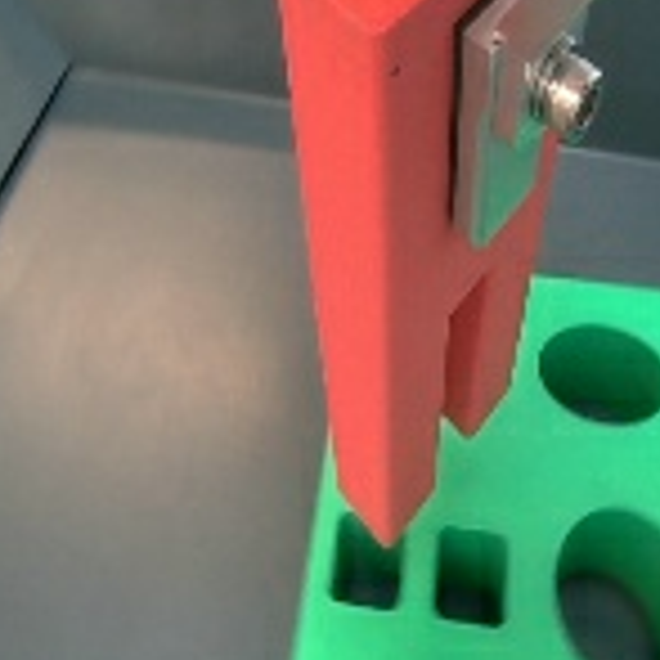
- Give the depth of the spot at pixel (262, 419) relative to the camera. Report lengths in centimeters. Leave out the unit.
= 35.3
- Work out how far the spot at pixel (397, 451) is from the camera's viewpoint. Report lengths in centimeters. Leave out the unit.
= 18.2
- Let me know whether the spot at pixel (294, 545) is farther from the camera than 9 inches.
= yes
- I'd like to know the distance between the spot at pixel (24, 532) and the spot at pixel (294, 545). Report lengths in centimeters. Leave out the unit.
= 12.5
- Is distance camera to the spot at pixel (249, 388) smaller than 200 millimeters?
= no
